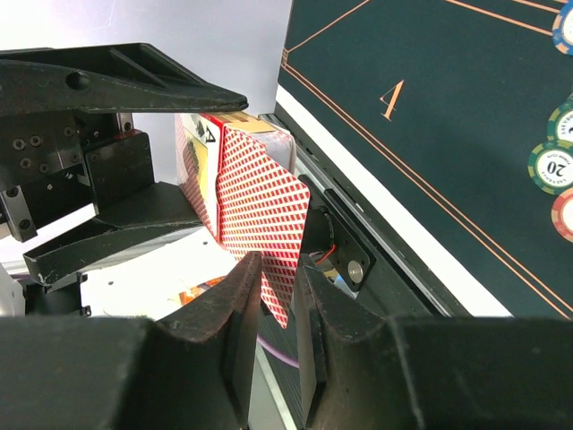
Prompt: Is pixel 325,176 more distant from the camera than 110 centimeters?
Response: Nope

Prompt: If you stretched a string from pixel 28,262 straight to pixel 414,286, how long would it be?
Response: About 36.0 centimeters

Prompt: Estimate the distance between the camera and pixel 230,13.
Response: About 54.7 centimeters

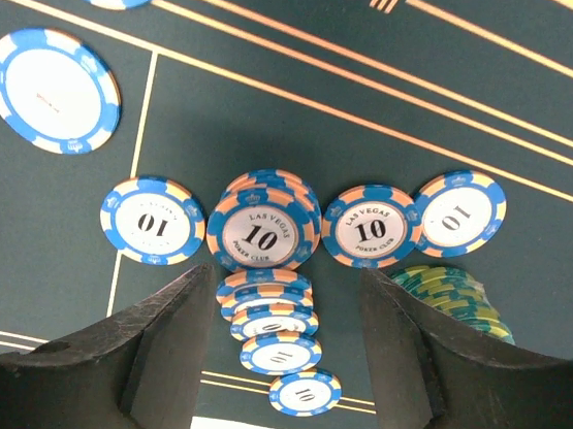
Prompt: Is pixel 418,101 more distant from the camera than 6 centimeters?
Response: Yep

Prompt: If you stretched a string from pixel 522,92 straight to pixel 547,335, how long would it be?
Response: About 13.7 centimeters

Prompt: Estimate the distance between the camera and pixel 192,155.
Response: About 14.7 centimeters

